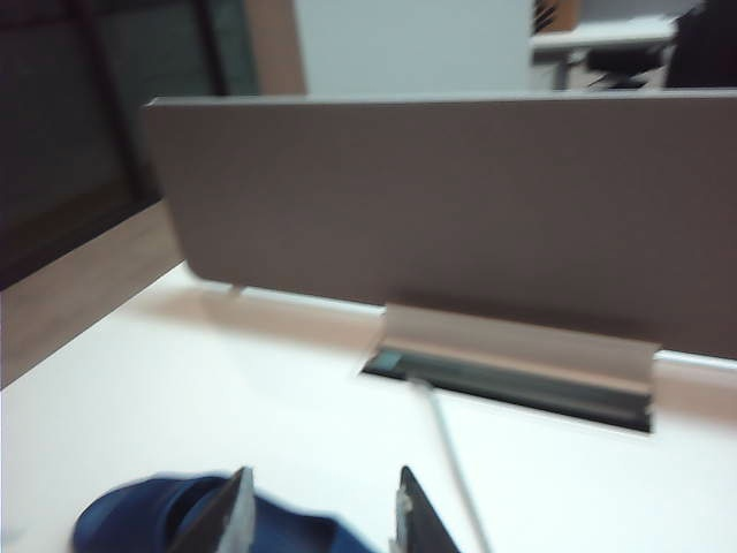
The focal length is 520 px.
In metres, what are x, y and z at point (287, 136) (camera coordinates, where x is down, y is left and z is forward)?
(-0.195, 0.124, 0.739)

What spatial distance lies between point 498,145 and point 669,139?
0.179m

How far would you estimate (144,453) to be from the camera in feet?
2.149

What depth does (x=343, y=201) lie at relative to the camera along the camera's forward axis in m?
0.759

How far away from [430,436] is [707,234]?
390mm

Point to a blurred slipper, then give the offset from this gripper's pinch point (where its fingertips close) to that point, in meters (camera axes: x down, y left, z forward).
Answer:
(150, 513), offset (0.183, 0.199, 0.391)

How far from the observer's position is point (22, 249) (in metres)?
2.784

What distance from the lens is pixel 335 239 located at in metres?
0.803

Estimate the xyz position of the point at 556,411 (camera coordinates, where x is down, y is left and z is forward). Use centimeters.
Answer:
(16.8, -22.3, 64.5)

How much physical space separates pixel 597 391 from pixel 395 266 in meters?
0.320

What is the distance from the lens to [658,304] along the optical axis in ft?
2.148

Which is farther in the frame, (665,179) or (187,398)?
(187,398)

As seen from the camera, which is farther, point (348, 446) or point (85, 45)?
point (85, 45)

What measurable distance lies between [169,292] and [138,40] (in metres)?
2.937

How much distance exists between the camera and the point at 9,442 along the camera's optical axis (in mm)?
693

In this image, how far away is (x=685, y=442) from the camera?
58.4 centimetres

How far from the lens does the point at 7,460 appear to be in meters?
0.667

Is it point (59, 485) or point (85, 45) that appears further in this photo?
point (85, 45)
